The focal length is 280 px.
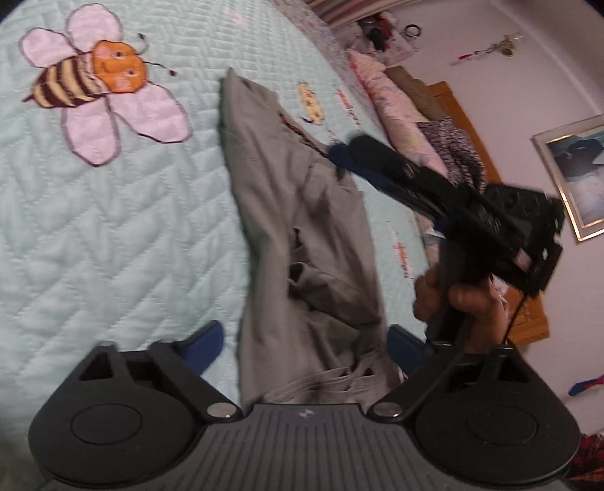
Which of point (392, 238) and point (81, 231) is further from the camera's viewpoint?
point (392, 238)

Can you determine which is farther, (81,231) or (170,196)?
(170,196)

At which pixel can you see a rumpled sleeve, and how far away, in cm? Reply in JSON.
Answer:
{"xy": [321, 286], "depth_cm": 19.0}

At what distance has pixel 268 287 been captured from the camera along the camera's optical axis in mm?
165

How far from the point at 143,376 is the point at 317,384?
0.114 metres

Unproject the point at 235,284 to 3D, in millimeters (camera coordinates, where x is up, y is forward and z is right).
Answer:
(-13, 157, -40)

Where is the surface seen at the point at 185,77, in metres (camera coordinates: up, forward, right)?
(0.138, 0.165, -0.089)

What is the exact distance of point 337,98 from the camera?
561mm

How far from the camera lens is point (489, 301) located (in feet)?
0.641

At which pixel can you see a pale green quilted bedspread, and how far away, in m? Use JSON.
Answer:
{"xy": [113, 226], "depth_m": 0.102}

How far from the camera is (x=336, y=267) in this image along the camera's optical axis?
241mm

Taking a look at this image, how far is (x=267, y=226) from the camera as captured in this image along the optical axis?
0.184 metres

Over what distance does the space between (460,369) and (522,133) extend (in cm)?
202.5

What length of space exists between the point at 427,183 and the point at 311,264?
0.333 feet

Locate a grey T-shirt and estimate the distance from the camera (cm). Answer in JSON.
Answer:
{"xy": [302, 211], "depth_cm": 22.7}

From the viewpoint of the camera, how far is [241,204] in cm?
17.7

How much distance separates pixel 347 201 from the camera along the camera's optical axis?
1.088 feet

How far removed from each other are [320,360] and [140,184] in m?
0.154

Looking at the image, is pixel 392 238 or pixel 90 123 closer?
pixel 90 123

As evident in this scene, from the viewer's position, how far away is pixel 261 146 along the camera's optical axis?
209 mm
